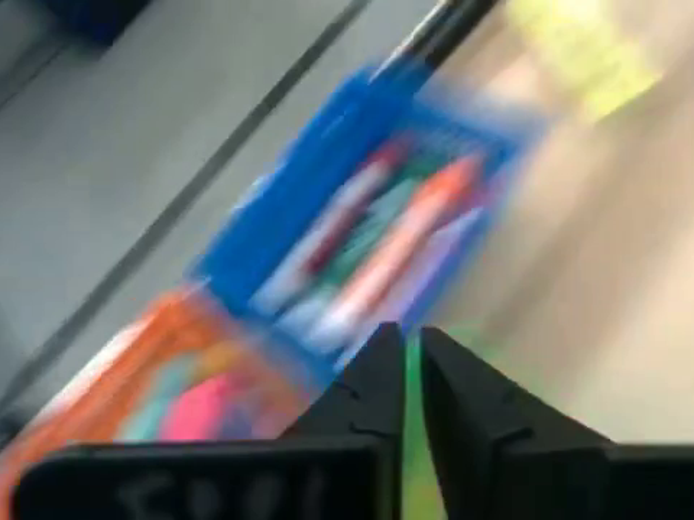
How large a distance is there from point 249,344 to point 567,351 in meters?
0.153

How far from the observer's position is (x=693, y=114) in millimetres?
235

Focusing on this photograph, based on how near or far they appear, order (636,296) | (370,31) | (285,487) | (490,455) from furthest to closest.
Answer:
(370,31) → (636,296) → (490,455) → (285,487)

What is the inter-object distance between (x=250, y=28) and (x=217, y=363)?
1.803 metres

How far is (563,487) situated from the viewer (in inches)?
1.70

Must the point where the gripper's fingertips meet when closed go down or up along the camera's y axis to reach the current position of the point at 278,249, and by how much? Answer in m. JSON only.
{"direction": "up", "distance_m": 0.026}

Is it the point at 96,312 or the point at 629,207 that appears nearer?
the point at 629,207

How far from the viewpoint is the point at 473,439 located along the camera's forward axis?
67 millimetres

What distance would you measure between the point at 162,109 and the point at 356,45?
30.58 inches

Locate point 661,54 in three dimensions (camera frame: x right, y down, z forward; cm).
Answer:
(17.8, -11.7, 25.4)

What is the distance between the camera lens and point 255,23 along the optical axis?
5.787 ft

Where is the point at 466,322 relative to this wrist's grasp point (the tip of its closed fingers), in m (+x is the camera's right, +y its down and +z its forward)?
(0.047, 0.013, 0.133)

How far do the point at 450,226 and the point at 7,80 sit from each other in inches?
108.80

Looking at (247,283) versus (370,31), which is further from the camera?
(370,31)

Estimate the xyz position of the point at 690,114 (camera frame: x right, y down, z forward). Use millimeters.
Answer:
(181, -77, 236)

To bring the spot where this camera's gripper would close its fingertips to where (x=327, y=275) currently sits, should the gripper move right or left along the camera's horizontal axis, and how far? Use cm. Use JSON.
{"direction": "left", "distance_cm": 2.7}

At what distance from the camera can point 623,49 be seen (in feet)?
0.823

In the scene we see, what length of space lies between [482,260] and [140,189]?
163.3 centimetres

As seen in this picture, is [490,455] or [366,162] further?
[366,162]

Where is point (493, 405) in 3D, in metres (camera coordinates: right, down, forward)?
(0.022, 0.021, 0.067)

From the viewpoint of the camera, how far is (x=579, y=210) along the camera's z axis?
241 mm

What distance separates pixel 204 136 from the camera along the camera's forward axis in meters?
1.639

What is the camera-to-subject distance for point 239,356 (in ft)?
0.762

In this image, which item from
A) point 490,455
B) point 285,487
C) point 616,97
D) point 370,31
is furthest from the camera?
point 370,31

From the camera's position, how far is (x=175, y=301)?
0.814ft

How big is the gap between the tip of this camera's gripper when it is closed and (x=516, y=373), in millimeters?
137

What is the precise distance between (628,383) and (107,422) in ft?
0.862
